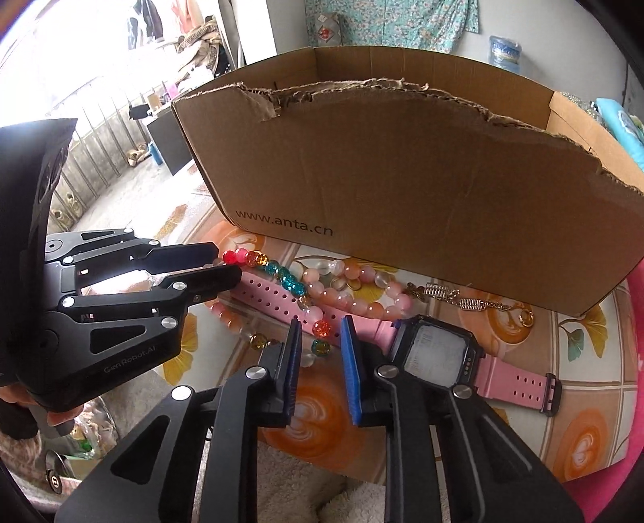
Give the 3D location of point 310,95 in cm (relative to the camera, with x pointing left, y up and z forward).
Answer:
(0.3, 6.6, 7.9)

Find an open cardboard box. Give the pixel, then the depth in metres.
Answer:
(403, 193), 0.103 metres

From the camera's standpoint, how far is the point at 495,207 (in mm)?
87

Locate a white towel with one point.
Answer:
(322,483)

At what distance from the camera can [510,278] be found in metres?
0.114

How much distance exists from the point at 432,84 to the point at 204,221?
0.289 meters

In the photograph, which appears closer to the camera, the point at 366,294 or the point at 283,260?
the point at 366,294

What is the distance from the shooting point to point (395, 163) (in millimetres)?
92

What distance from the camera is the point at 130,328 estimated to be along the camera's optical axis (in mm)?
71

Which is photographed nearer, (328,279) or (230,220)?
(328,279)

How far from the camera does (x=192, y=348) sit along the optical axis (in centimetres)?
13.4

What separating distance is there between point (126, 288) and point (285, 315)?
15.4 cm

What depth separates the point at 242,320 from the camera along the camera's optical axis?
0.140 metres

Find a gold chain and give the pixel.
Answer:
(475, 302)

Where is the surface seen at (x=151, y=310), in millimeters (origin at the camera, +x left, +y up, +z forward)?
(70, -19, 85)

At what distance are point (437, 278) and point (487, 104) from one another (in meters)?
0.242

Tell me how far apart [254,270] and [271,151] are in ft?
0.253

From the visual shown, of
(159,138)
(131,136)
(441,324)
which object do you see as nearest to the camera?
(441,324)

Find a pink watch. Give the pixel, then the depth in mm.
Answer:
[437,352], 106 mm

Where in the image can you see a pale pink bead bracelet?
(362,290)

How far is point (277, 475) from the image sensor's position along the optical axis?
11.2 cm

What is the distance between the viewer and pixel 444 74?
19.1cm
